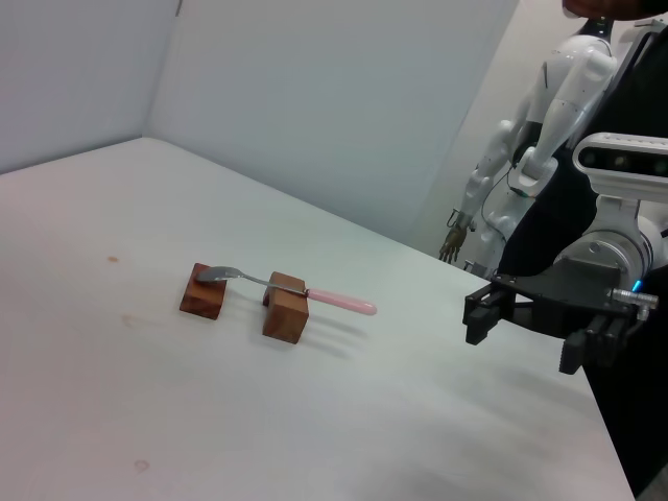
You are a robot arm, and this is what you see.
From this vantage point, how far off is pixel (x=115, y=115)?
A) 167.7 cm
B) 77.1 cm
B) 77.1 cm
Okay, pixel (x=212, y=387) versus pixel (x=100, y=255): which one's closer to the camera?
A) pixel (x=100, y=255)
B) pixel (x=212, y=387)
B) pixel (x=212, y=387)
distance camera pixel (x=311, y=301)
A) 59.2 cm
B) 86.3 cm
A) 59.2 cm
